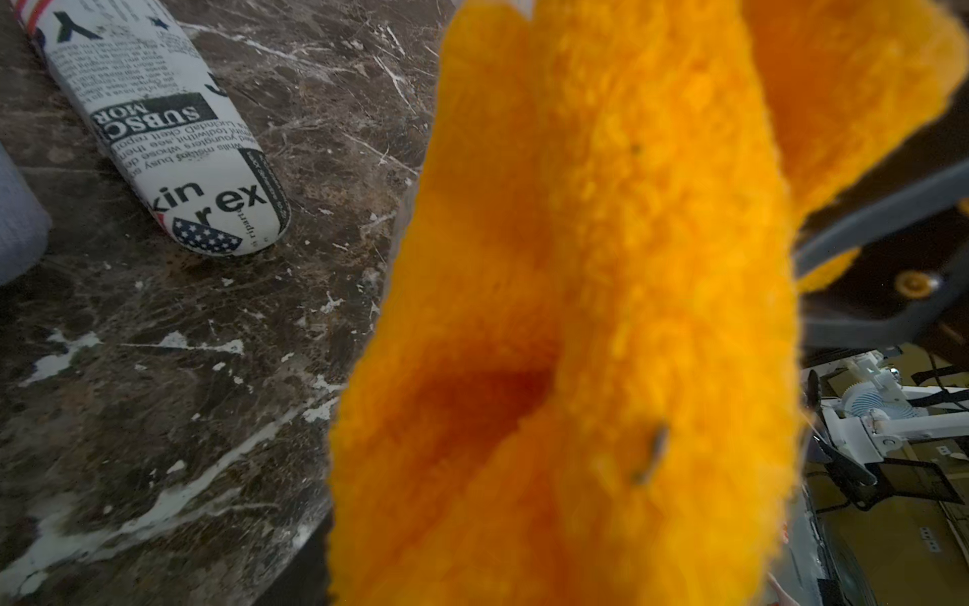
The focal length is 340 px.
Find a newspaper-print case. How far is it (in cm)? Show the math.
Pixel: (168, 131)
Edge pixels: (101, 149), (212, 75)
Size in pixels = √((212 − 101)² + (149 − 75)²) = 133 px
Real size ≈ 6.2 cm
Depth = focal length × real size ÷ size in pixels = 340 × 6.2 ÷ 133 = 15.8 cm
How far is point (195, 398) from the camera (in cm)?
15.3
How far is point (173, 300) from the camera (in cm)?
16.3
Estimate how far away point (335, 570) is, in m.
0.060
